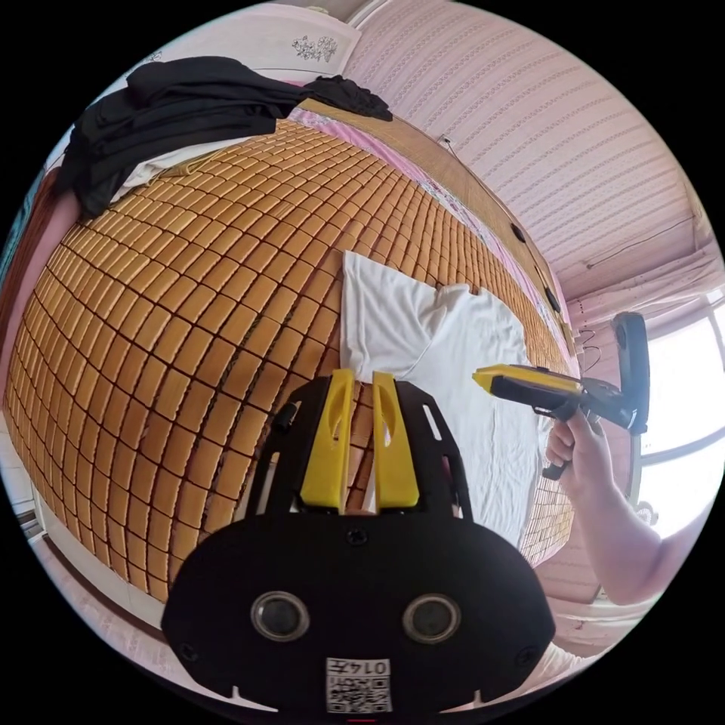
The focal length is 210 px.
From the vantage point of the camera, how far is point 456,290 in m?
0.363

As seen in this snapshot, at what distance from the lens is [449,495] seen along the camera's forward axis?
0.198 feet

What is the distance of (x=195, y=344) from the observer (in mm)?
156

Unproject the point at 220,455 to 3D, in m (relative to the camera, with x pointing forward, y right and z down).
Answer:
(0.149, -0.122, 0.072)

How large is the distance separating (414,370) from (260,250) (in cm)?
23.9

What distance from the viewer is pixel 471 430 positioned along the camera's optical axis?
0.311m

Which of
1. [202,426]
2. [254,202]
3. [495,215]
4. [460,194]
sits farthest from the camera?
[495,215]

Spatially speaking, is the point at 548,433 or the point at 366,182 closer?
the point at 366,182

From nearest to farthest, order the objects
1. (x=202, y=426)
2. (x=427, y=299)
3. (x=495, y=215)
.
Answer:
1. (x=202, y=426)
2. (x=427, y=299)
3. (x=495, y=215)

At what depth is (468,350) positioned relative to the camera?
1.143 ft

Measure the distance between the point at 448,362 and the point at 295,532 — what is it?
12.20 inches

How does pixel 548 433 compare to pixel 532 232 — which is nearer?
pixel 548 433

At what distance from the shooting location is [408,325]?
0.931ft

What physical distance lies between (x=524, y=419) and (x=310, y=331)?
510mm

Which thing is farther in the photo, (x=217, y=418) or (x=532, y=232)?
(x=532, y=232)

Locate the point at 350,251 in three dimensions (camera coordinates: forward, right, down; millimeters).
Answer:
(259, -19, -159)

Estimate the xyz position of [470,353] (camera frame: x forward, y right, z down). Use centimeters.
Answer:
(35.0, 18.8, -2.9)

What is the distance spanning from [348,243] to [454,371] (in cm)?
24.5

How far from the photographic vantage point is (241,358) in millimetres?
175

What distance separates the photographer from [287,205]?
23.2 cm

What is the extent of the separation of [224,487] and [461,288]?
0.463 meters

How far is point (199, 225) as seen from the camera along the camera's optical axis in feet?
0.566
